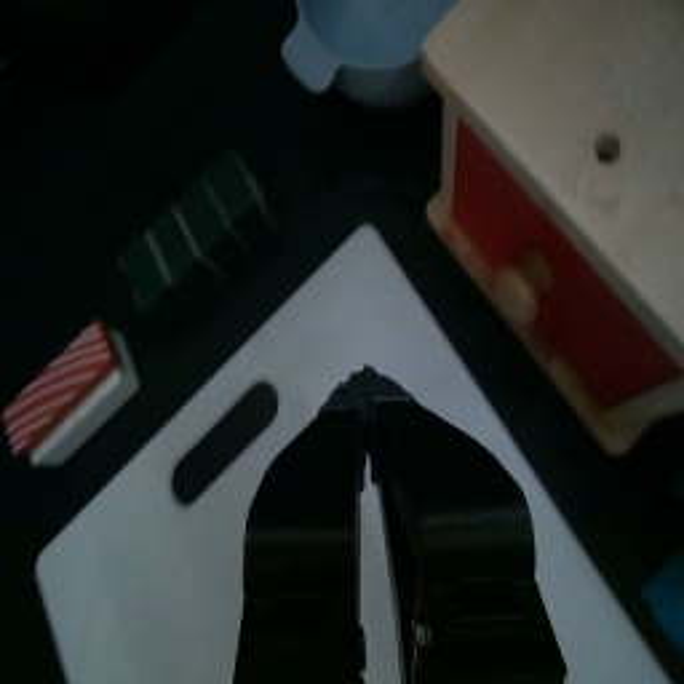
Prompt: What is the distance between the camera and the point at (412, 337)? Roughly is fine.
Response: 27 cm

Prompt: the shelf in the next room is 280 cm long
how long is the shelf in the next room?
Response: 280 cm

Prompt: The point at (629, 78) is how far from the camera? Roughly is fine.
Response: 15 cm

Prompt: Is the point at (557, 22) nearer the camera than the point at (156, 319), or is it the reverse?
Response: the point at (557, 22)

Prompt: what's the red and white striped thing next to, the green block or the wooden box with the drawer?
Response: the green block

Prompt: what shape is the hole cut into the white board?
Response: a long slot with rounded ends

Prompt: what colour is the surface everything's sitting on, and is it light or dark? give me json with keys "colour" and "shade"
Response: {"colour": "black", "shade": "dark"}

